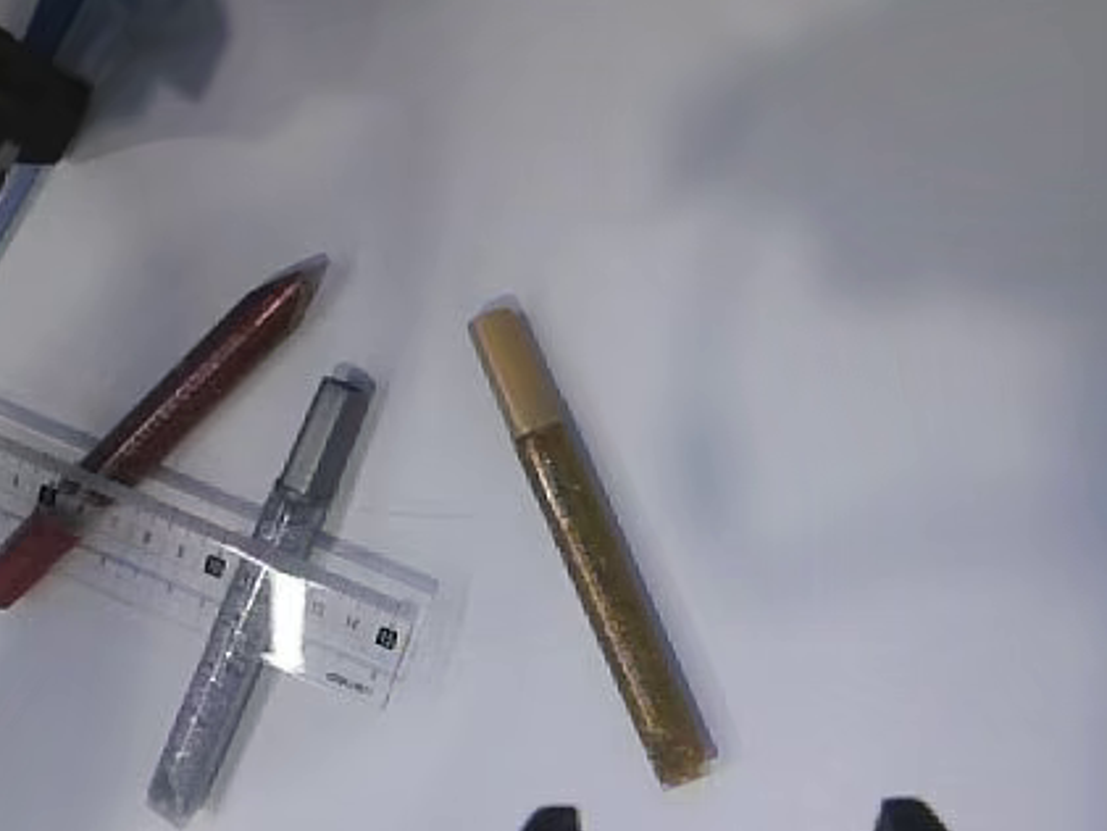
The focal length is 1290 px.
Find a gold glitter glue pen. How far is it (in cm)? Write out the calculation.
Pixel: (548, 443)
Opposite edges: (492, 312), (692, 778)
Apparent span = sqrt((692 - 492)**2 + (778 - 312)**2) = 507 px
Actual span ~ 12.8 cm
Distance from the camera = focal length * actual span / apparent span = 1290 * 12.8 / 507 = 32.6 cm
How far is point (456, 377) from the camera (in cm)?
33.8
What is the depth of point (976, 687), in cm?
32.3
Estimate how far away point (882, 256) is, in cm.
31.6
